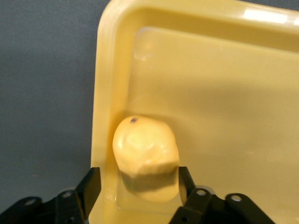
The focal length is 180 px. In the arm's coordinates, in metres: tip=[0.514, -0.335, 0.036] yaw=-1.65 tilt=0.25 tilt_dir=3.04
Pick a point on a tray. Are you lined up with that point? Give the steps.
Tray: pixel (223, 93)
Where the gripper would land: (139, 182)
Error right in the picture ≈ 0.083 m
Error up in the picture ≈ 0.072 m
Picture right, in the arm's axes = (cos(yaw), sin(yaw)) = (cos(-1.65), sin(-1.65)) = (-0.079, -0.997)
Picture up, in the arm's axes = (-sin(yaw), cos(yaw)) = (0.997, -0.079)
Move = error right × picture right + error up × picture up = 0.083 × (-0.079, -0.997) + 0.072 × (0.997, -0.079) = (0.065, -0.088) m
Goal = tip + move = (0.514, -0.335) + (0.065, -0.088) = (0.579, -0.423) m
Length of the move = √(0.065² + (-0.088)²) = 0.109 m
Lined up (within 0.02 m)? 0.109 ≥ 0.02, so no
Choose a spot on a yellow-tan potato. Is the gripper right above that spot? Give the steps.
Yellow-tan potato: pixel (145, 156)
Where the gripper would land: (139, 182)
Error right in the picture ≈ 0.007 m
Error up in the picture ≈ 0.032 m
Picture right, in the arm's axes = (cos(yaw), sin(yaw)) = (cos(-1.65), sin(-1.65)) = (-0.079, -0.997)
Picture up, in the arm's axes = (-sin(yaw), cos(yaw)) = (0.997, -0.079)
Move = error right × picture right + error up × picture up = 0.007 × (-0.079, -0.997) + 0.032 × (0.997, -0.079) = (0.031, -0.010) m
Goal = tip + move = (0.514, -0.335) + (0.031, -0.010) = (0.545, -0.345) m
Length of the move = √(0.031² + (-0.010)²) = 0.033 m
Lined up (within 0.02 m)? 0.033 ≥ 0.02, so no
